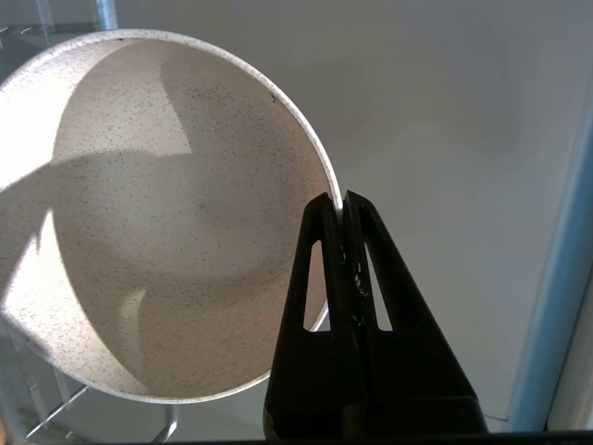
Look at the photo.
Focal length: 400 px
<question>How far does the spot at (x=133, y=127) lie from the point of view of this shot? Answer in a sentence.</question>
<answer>The spot at (x=133, y=127) sits about 163 mm away.</answer>
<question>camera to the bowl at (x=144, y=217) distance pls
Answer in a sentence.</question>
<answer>I'd estimate 180 mm.</answer>
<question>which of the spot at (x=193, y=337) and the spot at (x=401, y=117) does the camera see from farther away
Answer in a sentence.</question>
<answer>The spot at (x=401, y=117) is deeper.</answer>
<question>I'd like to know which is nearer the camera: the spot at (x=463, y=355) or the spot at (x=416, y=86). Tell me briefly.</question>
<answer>Should be the spot at (x=416, y=86).</answer>
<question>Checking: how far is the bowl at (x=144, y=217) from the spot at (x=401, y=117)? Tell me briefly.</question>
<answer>About 145 mm, straight-line.</answer>
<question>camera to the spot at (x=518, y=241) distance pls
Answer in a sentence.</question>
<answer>Its depth is about 225 mm.</answer>
